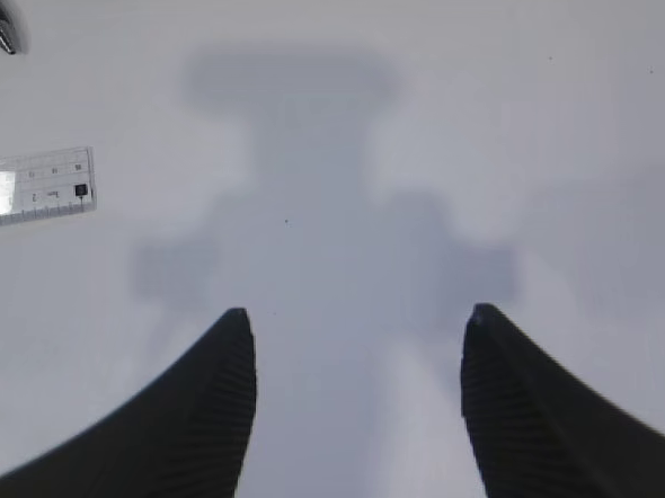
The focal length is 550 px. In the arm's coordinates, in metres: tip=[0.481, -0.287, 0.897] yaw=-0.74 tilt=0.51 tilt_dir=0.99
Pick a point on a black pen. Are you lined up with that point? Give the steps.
Black pen: pixel (5, 29)
Spot straight below the gripper: (374, 286)
Offset right in the picture ≈ -0.170 m
Offset up in the picture ≈ 0.120 m
Picture right, in the arm's axes = (cos(yaw), sin(yaw)) = (cos(-0.74), sin(-0.74)) = (0.738, -0.674)
Picture up, in the arm's axes = (-sin(yaw), cos(yaw)) = (0.674, 0.738)
Move = offset right * picture right + offset up * picture up = -0.170 * (0.738, -0.674) + 0.120 * (0.674, 0.738) = (-0.045, 0.203) m
Goal = tip + move = (0.481, -0.287) + (-0.045, 0.203) = (0.436, -0.084) m
Length of the move = sqrt((-0.045)^2 + 0.203^2) = 0.208 m
Lined up (within 0.02 m)? 0.208 >= 0.02, so no
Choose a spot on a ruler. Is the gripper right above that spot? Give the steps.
Ruler: pixel (47, 185)
Spot straight below the gripper: (374, 286)
Offset right in the picture ≈ -0.146 m
Offset up in the picture ≈ 0.046 m
Picture right, in the arm's axes = (cos(yaw), sin(yaw)) = (cos(-0.74), sin(-0.74)) = (0.738, -0.674)
Picture up, in the arm's axes = (-sin(yaw), cos(yaw)) = (0.674, 0.738)
Move = offset right * picture right + offset up * picture up = -0.146 * (0.738, -0.674) + 0.046 * (0.674, 0.738) = (-0.077, 0.132) m
Goal = tip + move = (0.481, -0.287) + (-0.077, 0.132) = (0.404, -0.155) m
Length of the move = sqrt((-0.077)^2 + 0.132^2) = 0.153 m
Lined up (within 0.02 m)? 0.153 >= 0.02, so no
